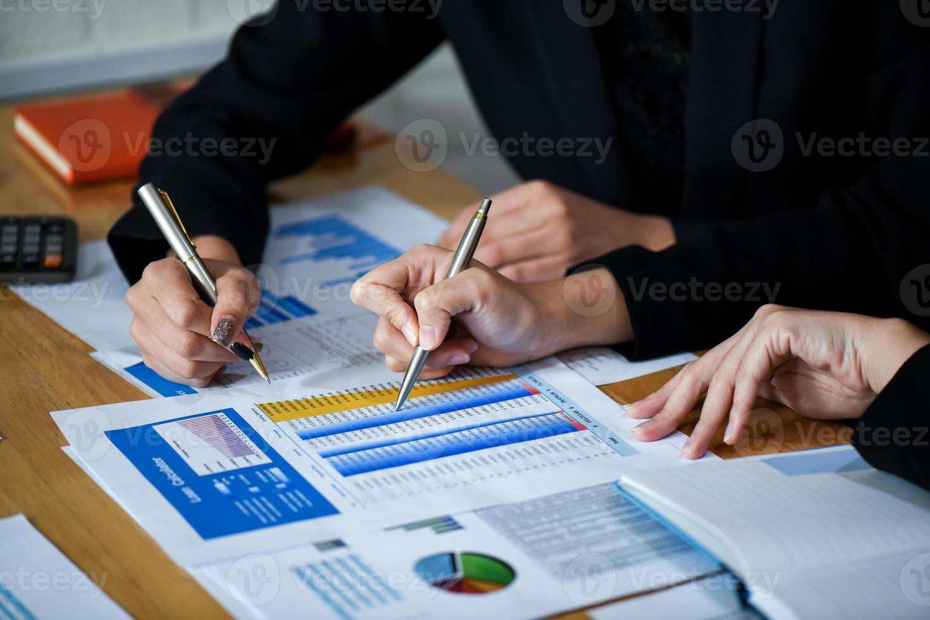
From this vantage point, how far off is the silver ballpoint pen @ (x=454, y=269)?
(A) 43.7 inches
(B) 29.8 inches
(B) 29.8 inches
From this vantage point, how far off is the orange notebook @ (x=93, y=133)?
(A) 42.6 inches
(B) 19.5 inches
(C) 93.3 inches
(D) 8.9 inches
(A) 42.6 inches
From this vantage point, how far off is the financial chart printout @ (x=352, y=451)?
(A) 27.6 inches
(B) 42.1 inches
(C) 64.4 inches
(A) 27.6 inches
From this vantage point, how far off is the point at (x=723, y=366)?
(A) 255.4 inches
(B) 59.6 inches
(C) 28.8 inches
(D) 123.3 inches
(C) 28.8 inches
